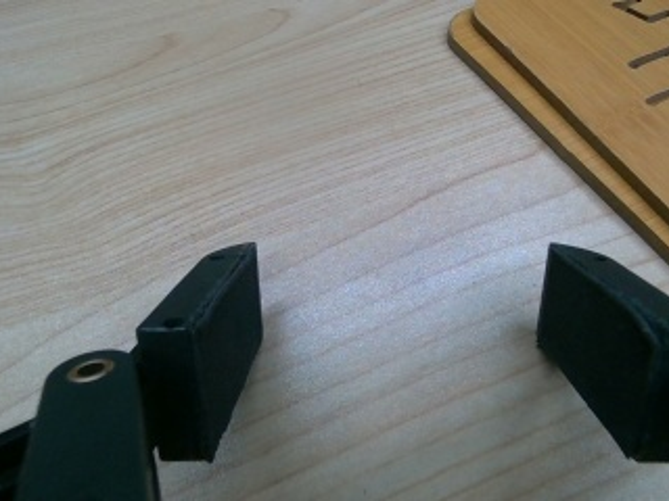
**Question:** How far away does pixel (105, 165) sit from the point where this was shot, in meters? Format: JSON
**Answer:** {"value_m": 0.135}

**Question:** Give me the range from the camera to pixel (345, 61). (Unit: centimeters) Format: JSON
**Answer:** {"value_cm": 15.4}

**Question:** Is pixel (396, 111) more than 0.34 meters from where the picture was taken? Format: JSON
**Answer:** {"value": false}

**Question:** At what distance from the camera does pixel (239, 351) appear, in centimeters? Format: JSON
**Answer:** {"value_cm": 8.1}

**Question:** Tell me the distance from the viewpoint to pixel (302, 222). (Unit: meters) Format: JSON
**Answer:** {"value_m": 0.123}

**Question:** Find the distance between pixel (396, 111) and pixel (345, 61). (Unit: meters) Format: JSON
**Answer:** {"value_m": 0.029}

